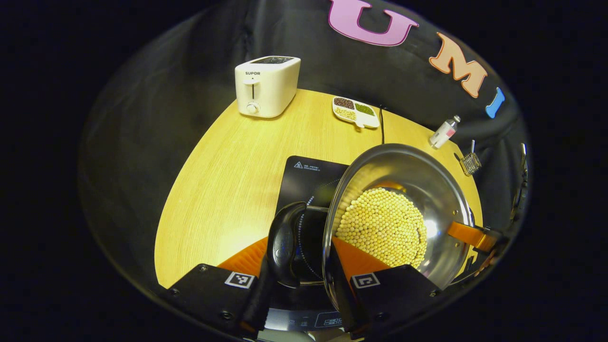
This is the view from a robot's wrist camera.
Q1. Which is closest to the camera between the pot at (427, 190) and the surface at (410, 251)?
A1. The surface at (410, 251).

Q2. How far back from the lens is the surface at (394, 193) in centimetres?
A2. 21.3 centimetres.

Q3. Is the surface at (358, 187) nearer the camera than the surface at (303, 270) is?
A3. No.

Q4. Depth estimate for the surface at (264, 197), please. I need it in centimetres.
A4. 24.9 centimetres.

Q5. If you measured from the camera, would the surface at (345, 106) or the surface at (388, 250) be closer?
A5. The surface at (388, 250).

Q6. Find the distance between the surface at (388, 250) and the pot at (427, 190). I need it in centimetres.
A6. 13.5 centimetres.

